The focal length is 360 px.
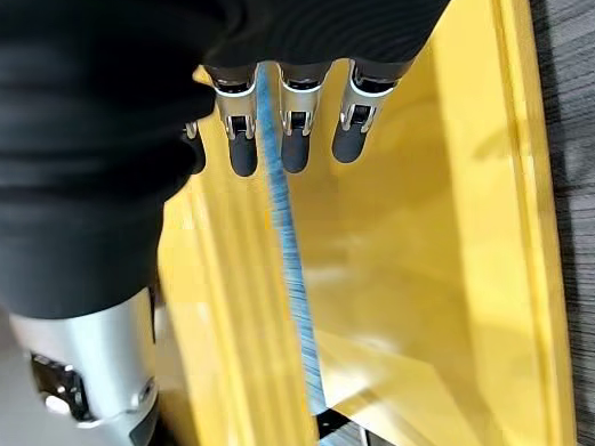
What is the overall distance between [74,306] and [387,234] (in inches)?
16.38

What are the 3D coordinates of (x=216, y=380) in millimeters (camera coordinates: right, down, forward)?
(-34, 67, 151)

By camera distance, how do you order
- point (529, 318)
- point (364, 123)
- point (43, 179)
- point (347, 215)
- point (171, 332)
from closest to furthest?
point (43, 179)
point (364, 123)
point (171, 332)
point (529, 318)
point (347, 215)

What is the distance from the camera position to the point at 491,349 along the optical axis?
366 mm

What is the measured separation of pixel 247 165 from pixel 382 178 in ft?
1.053

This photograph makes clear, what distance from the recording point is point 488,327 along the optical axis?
36.4 cm

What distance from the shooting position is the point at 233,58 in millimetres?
73

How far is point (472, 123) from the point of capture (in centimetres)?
34.0

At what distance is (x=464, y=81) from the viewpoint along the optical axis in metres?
0.338

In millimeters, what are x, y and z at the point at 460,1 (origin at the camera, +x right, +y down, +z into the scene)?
(142, -193, 324)

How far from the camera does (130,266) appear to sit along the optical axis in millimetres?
63

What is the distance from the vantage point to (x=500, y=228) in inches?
13.24

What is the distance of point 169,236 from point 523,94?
302mm

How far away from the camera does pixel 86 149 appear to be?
46mm

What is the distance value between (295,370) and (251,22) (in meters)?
0.146

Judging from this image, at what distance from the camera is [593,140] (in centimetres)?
38.2

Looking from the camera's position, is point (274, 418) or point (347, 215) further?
point (347, 215)

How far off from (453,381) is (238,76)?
0.420 meters

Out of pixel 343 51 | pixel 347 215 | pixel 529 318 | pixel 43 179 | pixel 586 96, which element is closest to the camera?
pixel 43 179

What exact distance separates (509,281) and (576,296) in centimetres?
14.4

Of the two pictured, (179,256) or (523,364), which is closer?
(179,256)

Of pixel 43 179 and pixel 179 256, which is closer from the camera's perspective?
pixel 43 179

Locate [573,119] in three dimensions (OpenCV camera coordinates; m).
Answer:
(0.290, -0.109, 0.392)
